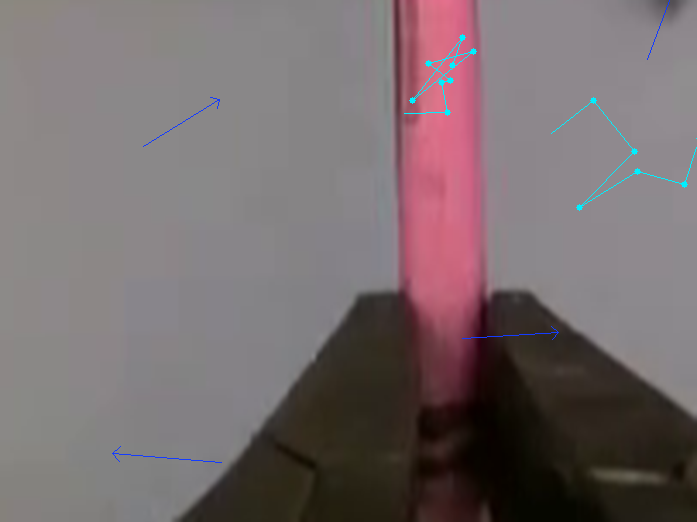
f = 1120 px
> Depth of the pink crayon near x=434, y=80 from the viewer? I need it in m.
0.106
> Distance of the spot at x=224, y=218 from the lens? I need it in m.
0.189
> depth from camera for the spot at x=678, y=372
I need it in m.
0.192
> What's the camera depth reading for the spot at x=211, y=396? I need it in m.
0.196
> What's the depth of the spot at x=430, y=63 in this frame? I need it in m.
0.106
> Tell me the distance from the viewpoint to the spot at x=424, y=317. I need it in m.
0.103
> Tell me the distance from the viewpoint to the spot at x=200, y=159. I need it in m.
0.188
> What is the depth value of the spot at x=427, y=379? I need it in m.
0.101
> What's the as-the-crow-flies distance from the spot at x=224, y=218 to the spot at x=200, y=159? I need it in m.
0.011
